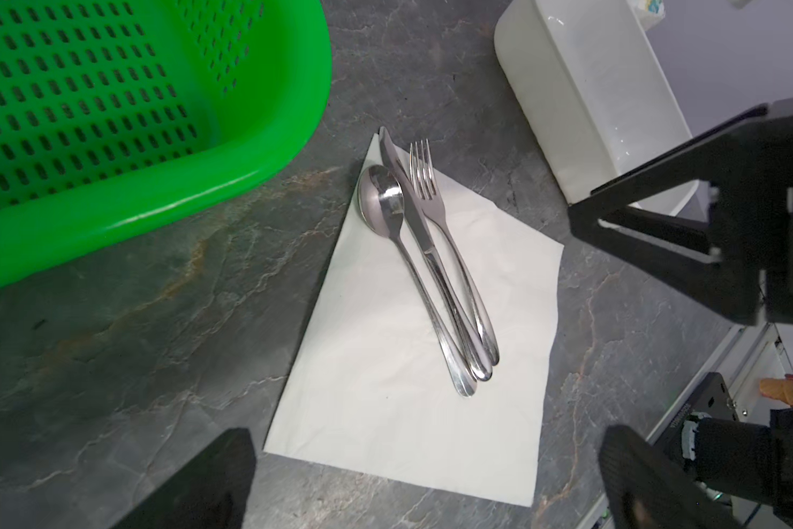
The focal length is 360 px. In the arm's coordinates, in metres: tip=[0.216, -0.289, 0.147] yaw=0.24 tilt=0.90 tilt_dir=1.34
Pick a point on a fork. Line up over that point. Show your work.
Fork: at (421, 167)
Where the gripper would land: (298, 406)
Offset right in the image ≈ 0.078 m
Offset up in the image ≈ 0.157 m
Image right, in the arm's axes = (cos(yaw), sin(yaw)) = (cos(0.24), sin(0.24)) = (0.971, 0.238)
Image up, in the arm's axes = (-sin(yaw), cos(yaw)) = (-0.238, 0.971)
Move = offset right × image right + offset up × image up = 0.078 × (0.971, 0.238) + 0.157 × (-0.238, 0.971) = (0.038, 0.171) m
Target = tip + move = (0.216, -0.289) + (0.038, 0.171) = (0.254, -0.118) m
Length of the move = √(0.038² + 0.171²) = 0.175 m
Already lined up (within 0.02 m)? 0.175 ≥ 0.02, so no
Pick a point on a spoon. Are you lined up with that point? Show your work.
Spoon: at (382, 205)
Where the gripper would land: (298, 406)
Offset right in the image ≈ 0.044 m
Offset up in the image ≈ 0.119 m
Image right, in the arm's axes = (cos(yaw), sin(yaw)) = (cos(0.24), sin(0.24)) = (0.971, 0.238)
Image up, in the arm's axes = (-sin(yaw), cos(yaw)) = (-0.238, 0.971)
Move = offset right × image right + offset up × image up = 0.044 × (0.971, 0.238) + 0.119 × (-0.238, 0.971) = (0.014, 0.126) m
Target = tip + move = (0.216, -0.289) + (0.014, 0.126) = (0.230, -0.163) m
Length of the move = √(0.014² + 0.126²) = 0.127 m
Lined up (within 0.02 m)? 0.127 ≥ 0.02, so no
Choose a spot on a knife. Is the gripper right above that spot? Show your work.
Knife: at (478, 364)
Where the gripper would land: (298, 406)
Offset right in the image ≈ 0.127 m
Offset up in the image ≈ 0.021 m
Image right, in the arm's axes = (cos(yaw), sin(yaw)) = (cos(0.24), sin(0.24)) = (0.971, 0.238)
Image up, in the arm's axes = (-sin(yaw), cos(yaw)) = (-0.238, 0.971)
Move = offset right × image right + offset up × image up = 0.127 × (0.971, 0.238) + 0.021 × (-0.238, 0.971) = (0.118, 0.051) m
Target = tip + move = (0.216, -0.289) + (0.118, 0.051) = (0.334, -0.238) m
Length of the move = √(0.118² + 0.051²) = 0.129 m
Lined up (within 0.02 m)? 0.129 ≥ 0.02, so no
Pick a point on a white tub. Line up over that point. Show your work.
White tub: at (560, 82)
Where the gripper would land: (298, 406)
Offset right in the image ≈ 0.179 m
Offset up in the image ≈ 0.231 m
Image right, in the arm's axes = (cos(yaw), sin(yaw)) = (cos(0.24), sin(0.24)) = (0.971, 0.238)
Image up, in the arm's axes = (-sin(yaw), cos(yaw)) = (-0.238, 0.971)
Move = offset right × image right + offset up × image up = 0.179 × (0.971, 0.238) + 0.231 × (-0.238, 0.971) = (0.119, 0.267) m
Target = tip + move = (0.216, -0.289) + (0.119, 0.267) = (0.335, -0.022) m
Length of the move = √(0.119² + 0.267²) = 0.292 m
Already lined up (within 0.02 m)? 0.292 ≥ 0.02, so no
